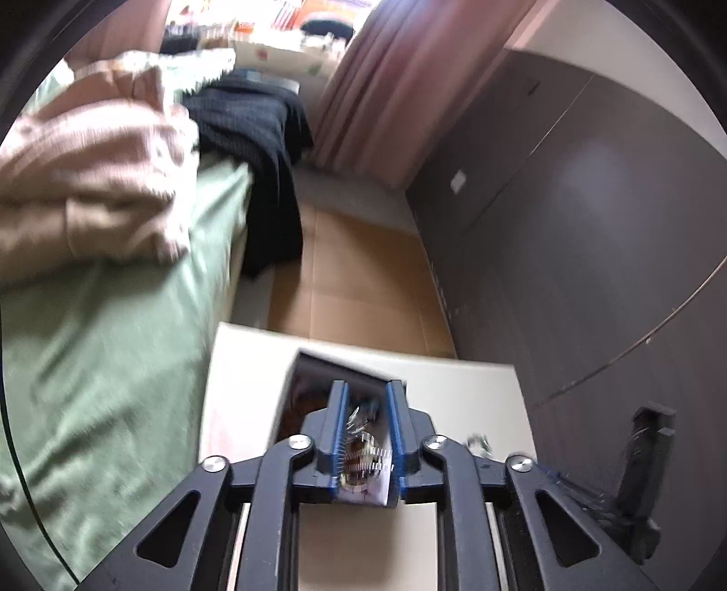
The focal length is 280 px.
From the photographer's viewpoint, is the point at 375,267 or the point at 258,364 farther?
the point at 375,267

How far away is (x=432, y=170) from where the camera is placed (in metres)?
1.36

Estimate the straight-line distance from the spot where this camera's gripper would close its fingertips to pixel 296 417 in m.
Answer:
0.12

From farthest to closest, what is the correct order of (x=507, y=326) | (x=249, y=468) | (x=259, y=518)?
1. (x=507, y=326)
2. (x=249, y=468)
3. (x=259, y=518)

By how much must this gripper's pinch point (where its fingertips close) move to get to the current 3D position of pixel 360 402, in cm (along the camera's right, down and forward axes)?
(-0.5, 4.7, 12.6)

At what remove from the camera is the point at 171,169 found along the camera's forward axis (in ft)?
0.88

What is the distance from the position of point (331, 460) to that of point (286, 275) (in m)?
0.89

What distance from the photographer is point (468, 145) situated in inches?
43.16

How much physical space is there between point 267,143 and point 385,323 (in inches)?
26.87

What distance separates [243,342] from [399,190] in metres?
1.57

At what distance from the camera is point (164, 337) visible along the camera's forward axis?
22.3 centimetres

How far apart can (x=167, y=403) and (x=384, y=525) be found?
0.23 m

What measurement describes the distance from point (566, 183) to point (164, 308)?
3.338 feet

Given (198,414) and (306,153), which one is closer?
(198,414)

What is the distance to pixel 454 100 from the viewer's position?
1.06 meters

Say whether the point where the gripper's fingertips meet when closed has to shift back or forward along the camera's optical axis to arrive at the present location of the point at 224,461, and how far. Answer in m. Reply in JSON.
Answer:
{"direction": "back", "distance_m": 0.064}

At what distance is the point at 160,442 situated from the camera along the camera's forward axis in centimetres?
17.2

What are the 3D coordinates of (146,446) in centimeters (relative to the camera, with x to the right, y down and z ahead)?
(-18.6, 11.0, 16.3)

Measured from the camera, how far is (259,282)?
84.2cm

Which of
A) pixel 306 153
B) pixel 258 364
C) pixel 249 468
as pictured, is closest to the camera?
pixel 249 468

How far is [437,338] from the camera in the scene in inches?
40.91

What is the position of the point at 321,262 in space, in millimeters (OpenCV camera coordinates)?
(-163, -194, 1004)

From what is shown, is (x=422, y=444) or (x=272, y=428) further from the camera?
(x=272, y=428)

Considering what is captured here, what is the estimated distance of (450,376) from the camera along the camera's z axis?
0.35 metres

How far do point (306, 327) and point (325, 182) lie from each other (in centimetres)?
90.7

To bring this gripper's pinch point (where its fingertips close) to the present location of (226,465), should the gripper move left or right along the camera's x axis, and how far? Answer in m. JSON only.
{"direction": "left", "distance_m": 0.040}

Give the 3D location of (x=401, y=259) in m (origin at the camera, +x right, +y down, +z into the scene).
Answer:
(0.157, -0.249, 1.218)
